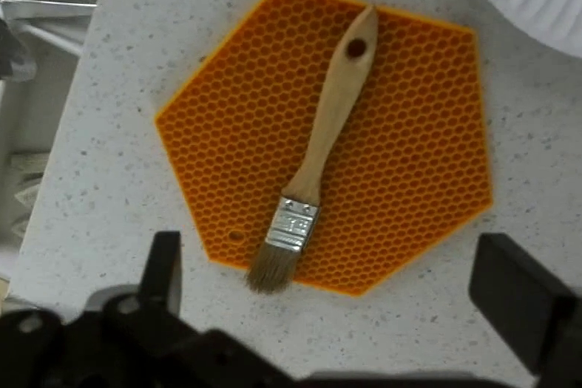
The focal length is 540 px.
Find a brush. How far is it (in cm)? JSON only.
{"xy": [353, 57], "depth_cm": 26.1}
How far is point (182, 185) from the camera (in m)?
0.31
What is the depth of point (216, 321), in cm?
37.0
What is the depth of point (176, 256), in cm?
14.2
